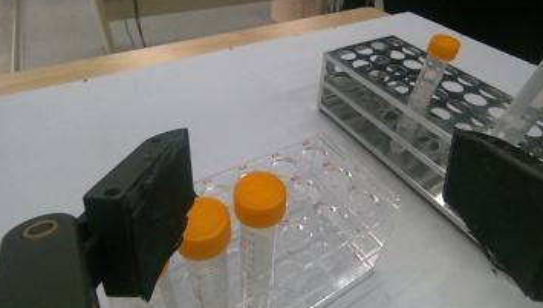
The difference in camera distance, the point at (403, 209) minus the point at (471, 140), is 19.9 cm.
Depth comparison of the point at (23, 111) and the point at (265, 195): the farther is the point at (23, 111).
From the viewpoint of this photo, the point at (257, 161) is 21.7 cm away.
Between the point at (403, 209) and the point at (418, 210), the distance is 1.3 cm.
The Euclidean distance from the point at (471, 140) to the point at (23, 111) measures 42.8 cm.
Along the camera's viewing axis, the point at (528, 9) is 94.4 cm out.
As far as I can tell, the point at (418, 210) is 27.9 cm from the camera.
The segment joining the point at (265, 195) and the point at (528, 9) has a length of 121.0 cm.
